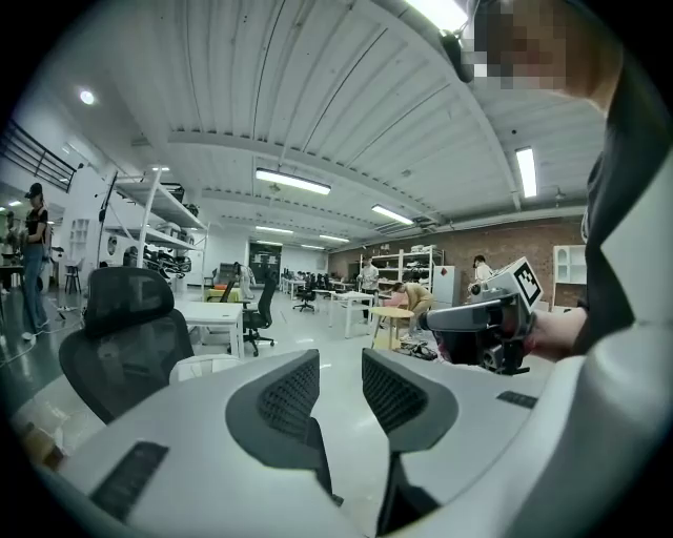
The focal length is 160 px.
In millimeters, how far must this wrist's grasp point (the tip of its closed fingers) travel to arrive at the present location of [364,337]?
3033

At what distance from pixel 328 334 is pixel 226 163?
3.637m

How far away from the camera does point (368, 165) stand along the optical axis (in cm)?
222.0

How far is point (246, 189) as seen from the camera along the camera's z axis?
3040 millimetres

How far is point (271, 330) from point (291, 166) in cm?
299.1

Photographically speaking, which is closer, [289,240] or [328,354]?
[328,354]

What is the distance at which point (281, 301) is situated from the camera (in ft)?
17.827

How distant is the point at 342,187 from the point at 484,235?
3386 millimetres

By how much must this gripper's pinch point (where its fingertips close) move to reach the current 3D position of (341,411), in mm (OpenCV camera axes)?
(4, 1211, 1032)

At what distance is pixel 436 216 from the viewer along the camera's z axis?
350.7 cm

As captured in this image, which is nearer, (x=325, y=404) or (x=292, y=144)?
(x=325, y=404)

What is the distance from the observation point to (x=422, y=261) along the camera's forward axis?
157.71 inches

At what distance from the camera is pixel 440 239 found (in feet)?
12.695

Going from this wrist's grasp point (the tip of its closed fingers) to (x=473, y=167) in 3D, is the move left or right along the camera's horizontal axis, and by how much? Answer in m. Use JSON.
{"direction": "right", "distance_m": 2.008}

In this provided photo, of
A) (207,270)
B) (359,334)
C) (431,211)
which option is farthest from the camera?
(207,270)

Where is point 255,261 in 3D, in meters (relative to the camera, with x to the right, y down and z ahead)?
(-2.785, -0.305, 4.846)

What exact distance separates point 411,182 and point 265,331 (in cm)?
384.5

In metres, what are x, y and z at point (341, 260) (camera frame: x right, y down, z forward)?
(0.049, -0.359, 5.490)

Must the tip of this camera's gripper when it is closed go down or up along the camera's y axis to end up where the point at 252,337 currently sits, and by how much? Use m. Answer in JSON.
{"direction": "down", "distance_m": 0.932}

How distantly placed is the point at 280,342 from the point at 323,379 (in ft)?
3.692

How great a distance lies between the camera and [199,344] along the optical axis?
179.6cm

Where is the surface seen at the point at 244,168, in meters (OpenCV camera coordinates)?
(-1.692, -1.812, 2.285)

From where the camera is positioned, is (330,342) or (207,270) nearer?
(330,342)

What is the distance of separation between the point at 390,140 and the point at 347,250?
12.823 ft

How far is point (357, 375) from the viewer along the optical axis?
5.597ft

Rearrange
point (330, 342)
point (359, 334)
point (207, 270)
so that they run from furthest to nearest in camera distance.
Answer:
1. point (207, 270)
2. point (359, 334)
3. point (330, 342)

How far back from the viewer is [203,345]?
1820mm
